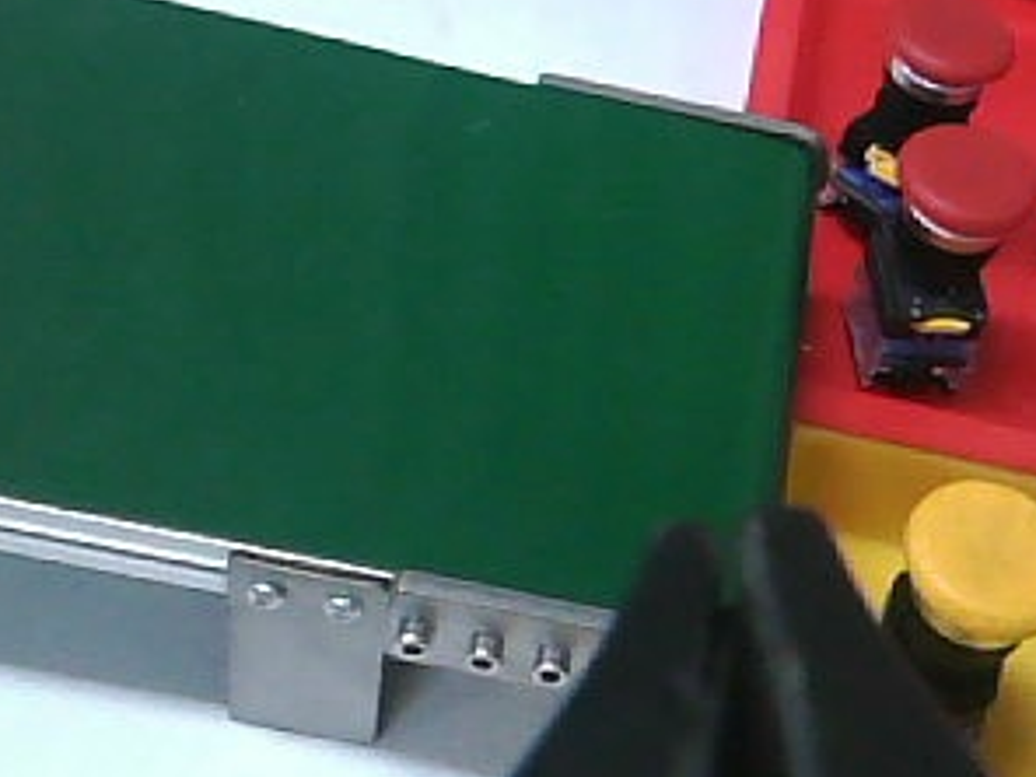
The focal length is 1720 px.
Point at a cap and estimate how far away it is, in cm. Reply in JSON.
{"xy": [988, 554], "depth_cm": 37.2}
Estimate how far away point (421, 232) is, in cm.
41.0
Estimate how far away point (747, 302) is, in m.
0.416
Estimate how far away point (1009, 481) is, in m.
0.449
